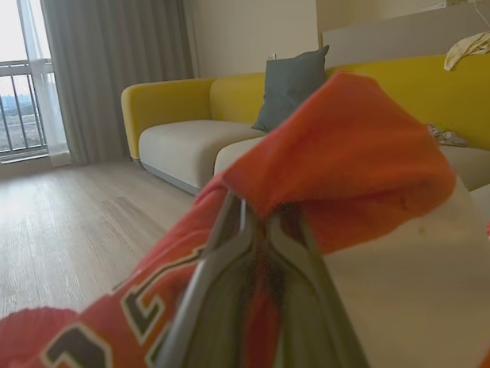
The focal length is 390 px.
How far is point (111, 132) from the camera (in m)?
3.413
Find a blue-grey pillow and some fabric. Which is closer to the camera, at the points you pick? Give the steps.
Blue-grey pillow: pixel (294, 76), depth ≈ 196.3 cm
Fabric: pixel (114, 24), depth ≈ 335.1 cm
Depths: 196.3 < 335.1
Closer: blue-grey pillow
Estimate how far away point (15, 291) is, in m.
1.319
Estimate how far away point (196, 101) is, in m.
2.902
